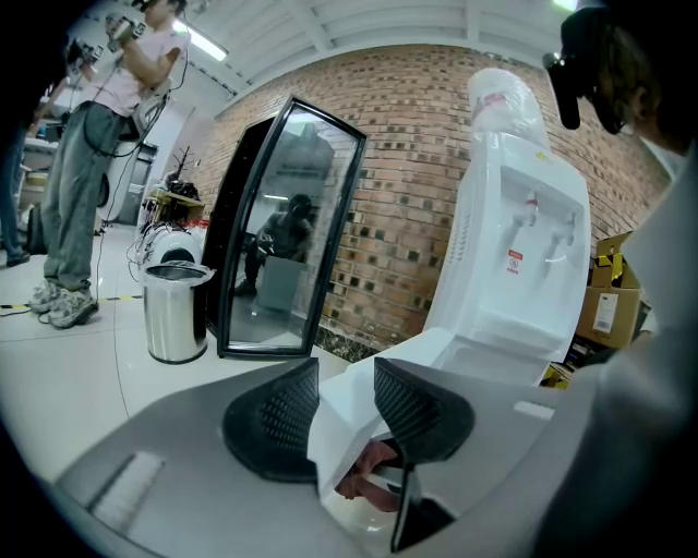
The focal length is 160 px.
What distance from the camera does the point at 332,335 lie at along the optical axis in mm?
794

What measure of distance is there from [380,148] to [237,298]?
3.106 feet

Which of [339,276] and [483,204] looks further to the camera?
[339,276]

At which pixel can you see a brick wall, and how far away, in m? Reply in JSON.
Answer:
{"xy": [404, 165], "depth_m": 0.674}

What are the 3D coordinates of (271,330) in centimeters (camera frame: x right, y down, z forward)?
(-31.4, 21.8, 61.4)

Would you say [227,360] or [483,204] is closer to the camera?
[483,204]

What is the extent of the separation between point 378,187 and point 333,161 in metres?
0.255

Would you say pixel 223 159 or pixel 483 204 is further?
pixel 223 159

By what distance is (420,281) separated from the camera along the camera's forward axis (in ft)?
2.154

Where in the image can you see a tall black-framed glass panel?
[286,234]

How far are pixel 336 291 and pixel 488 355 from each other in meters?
0.653

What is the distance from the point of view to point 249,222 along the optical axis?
1.575 feet

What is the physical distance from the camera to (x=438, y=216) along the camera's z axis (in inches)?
24.55

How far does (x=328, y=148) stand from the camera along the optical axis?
1.816ft

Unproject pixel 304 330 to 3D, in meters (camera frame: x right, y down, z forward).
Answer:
(-0.184, 0.227, 0.661)

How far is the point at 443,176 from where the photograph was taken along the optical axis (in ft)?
1.996

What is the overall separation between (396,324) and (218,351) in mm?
720

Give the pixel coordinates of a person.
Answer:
[99,165]

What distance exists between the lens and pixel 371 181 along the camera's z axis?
2.418 feet

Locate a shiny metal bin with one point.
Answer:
(176, 311)

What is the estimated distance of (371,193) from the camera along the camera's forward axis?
73.8 centimetres
